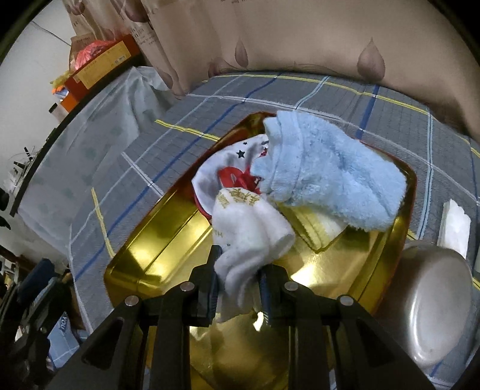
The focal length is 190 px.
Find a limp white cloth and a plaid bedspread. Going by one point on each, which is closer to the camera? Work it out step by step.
Limp white cloth: at (252, 233), depth ≈ 8.8 cm
Plaid bedspread: at (185, 132), depth ≈ 29.7 cm
Comparison: 8.8 < 29.7
Answer: limp white cloth
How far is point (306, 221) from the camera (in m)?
0.122
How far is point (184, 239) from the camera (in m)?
0.179
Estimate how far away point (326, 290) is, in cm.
11.9
